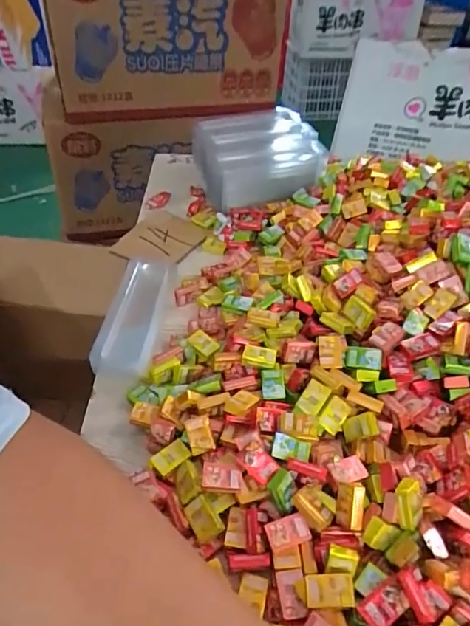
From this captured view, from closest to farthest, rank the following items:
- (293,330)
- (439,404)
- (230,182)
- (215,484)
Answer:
(215,484)
(439,404)
(293,330)
(230,182)

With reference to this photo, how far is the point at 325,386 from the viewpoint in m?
0.367

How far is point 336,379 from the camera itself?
36.8 cm

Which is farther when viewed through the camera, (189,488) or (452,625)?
(189,488)

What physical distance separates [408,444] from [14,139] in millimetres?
2223

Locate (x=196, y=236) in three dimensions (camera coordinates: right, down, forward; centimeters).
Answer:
(-4.3, -8.7, 56.0)

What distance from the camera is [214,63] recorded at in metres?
0.991

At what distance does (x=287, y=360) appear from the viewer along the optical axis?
0.394 meters

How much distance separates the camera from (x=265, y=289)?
1.445 ft

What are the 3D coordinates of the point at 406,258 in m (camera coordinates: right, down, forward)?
(0.152, -0.049, 0.438)

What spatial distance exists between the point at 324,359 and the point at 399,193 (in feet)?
0.840

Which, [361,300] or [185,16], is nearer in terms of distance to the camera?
[361,300]

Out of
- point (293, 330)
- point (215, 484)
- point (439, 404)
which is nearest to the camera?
point (215, 484)

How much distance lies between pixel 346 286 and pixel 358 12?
1.696m

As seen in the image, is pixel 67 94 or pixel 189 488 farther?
pixel 67 94

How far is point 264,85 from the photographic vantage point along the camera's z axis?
3.429ft

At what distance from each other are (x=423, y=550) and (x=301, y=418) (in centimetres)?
10.7

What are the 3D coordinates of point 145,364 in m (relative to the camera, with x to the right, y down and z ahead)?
(-0.074, 0.043, 0.409)

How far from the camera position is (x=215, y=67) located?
1.007 m

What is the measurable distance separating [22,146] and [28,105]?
171 millimetres

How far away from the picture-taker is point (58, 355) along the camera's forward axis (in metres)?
1.023

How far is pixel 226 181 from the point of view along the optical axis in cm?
56.9

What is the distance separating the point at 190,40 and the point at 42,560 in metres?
0.958
